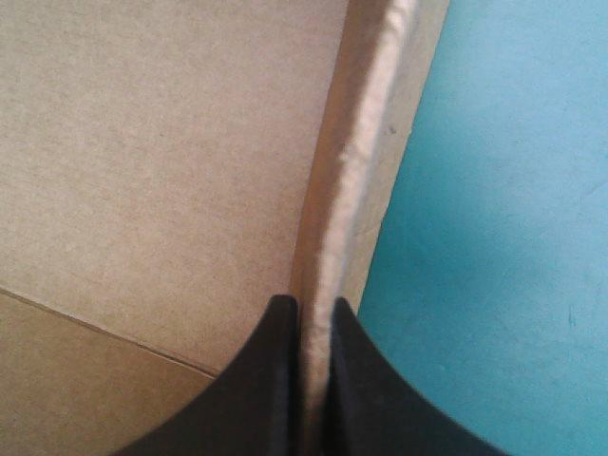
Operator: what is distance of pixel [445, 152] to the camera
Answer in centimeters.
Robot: 16.4 centimeters
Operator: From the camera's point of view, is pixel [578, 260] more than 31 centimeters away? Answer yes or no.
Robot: No
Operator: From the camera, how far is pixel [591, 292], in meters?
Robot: 0.157 meters
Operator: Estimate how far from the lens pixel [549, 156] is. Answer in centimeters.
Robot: 15.6 centimeters
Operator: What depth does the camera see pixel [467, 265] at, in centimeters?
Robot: 16.7 centimeters
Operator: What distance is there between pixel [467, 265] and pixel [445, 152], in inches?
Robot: 1.6 inches
